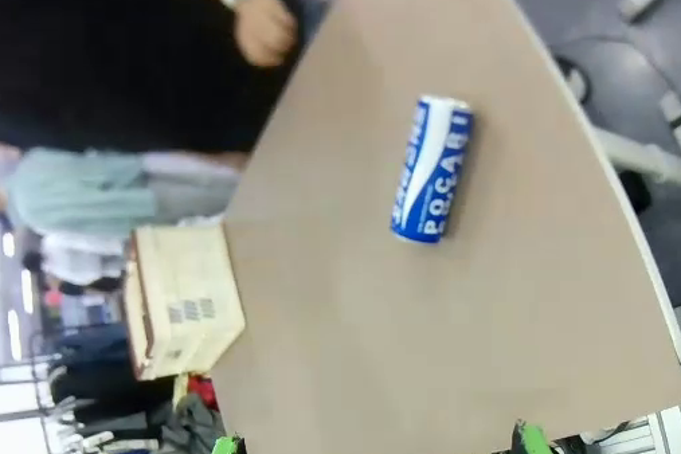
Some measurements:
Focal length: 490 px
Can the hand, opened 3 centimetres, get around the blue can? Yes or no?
no

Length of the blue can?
About 14.0 centimetres.

